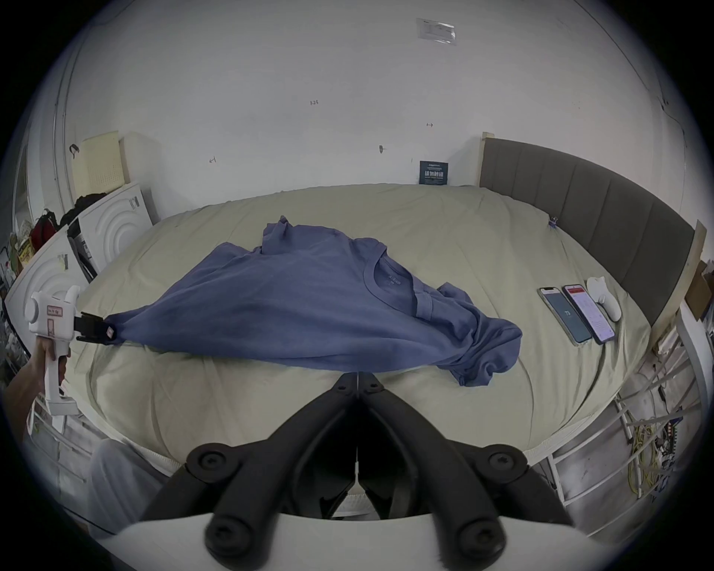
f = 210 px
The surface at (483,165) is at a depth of 36 inches.
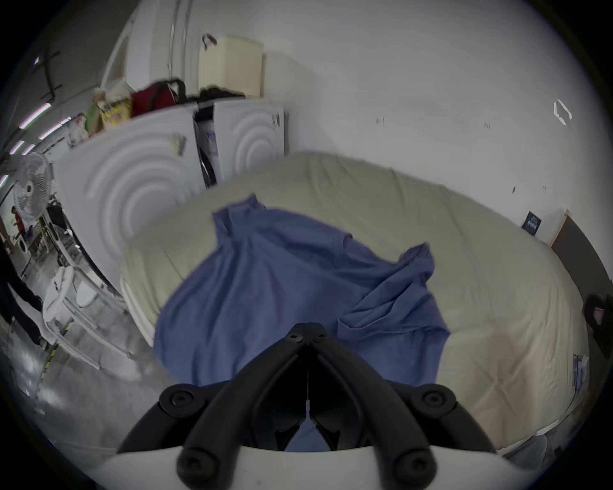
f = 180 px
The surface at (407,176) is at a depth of 23 inches.
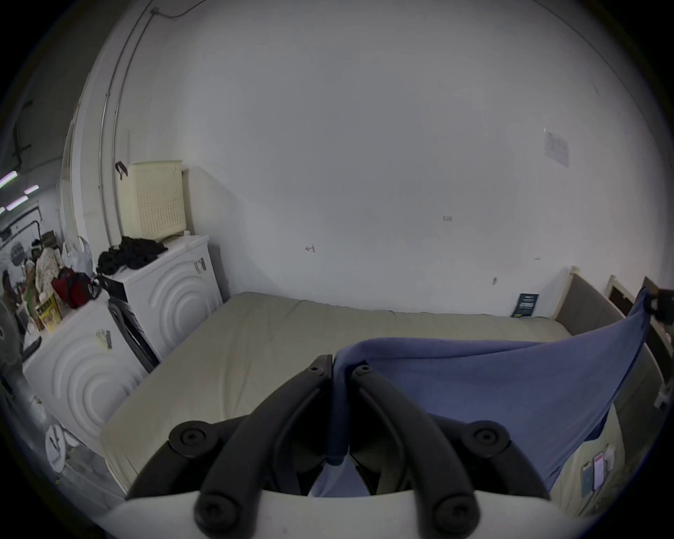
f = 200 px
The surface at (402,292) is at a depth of 38 inches.
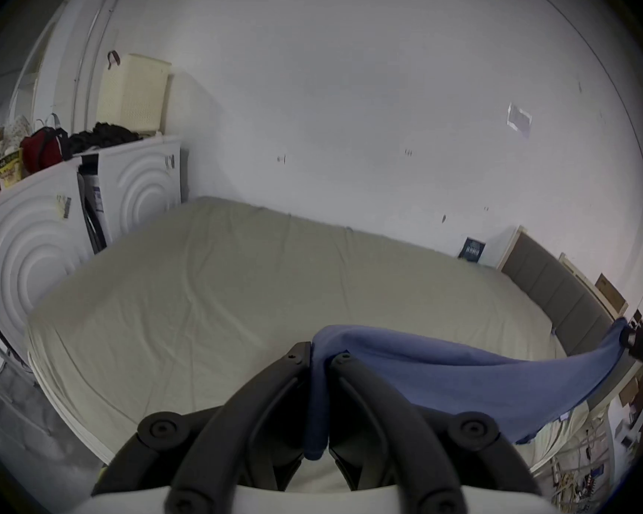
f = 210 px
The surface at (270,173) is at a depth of 43 inches.
